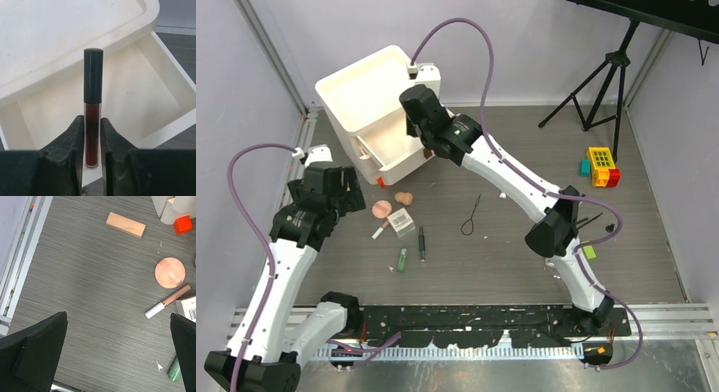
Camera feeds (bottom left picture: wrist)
* **lens-to-point (168, 275) distance (centimetres):** 32.4
* **camera-nearest of point (6, 344) and the table seen at (91, 277):** point (6, 344)
* **range to point (115, 302) (centimetres):** 35.4
* **point (171, 278) observed depth (centimetres):** 32.3
* **Euclidean distance point (6, 344) to the table seen at (91, 277) (centimetres):** 28.7
* **depth at point (86, 315) (centimetres):** 36.4
